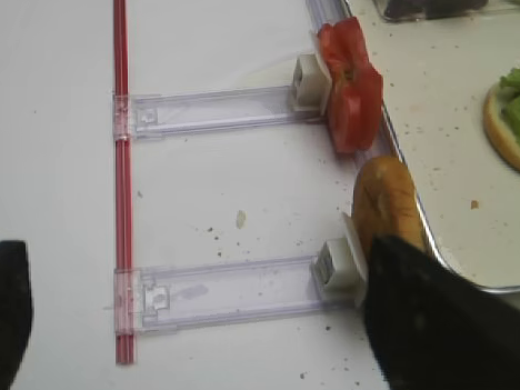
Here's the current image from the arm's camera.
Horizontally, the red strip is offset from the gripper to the left.
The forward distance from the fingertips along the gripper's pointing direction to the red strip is 20.3 cm.
